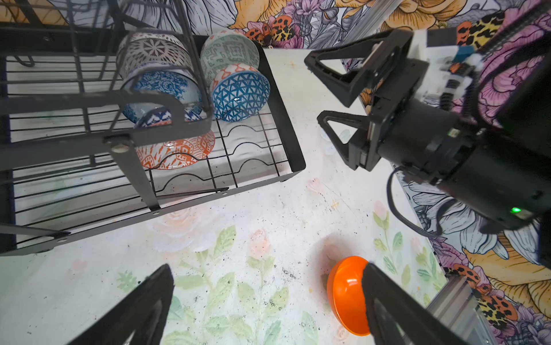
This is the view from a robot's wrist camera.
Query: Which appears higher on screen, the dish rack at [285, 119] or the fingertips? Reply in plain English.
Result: The dish rack at [285, 119] is higher in the picture.
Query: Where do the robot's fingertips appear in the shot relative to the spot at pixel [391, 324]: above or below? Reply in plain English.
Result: In the shot, the robot's fingertips are above the spot at pixel [391, 324].
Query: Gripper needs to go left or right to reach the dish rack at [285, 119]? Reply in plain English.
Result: Right, that's it.
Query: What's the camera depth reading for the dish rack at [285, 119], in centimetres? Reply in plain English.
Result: Depth: 38.8 centimeters.
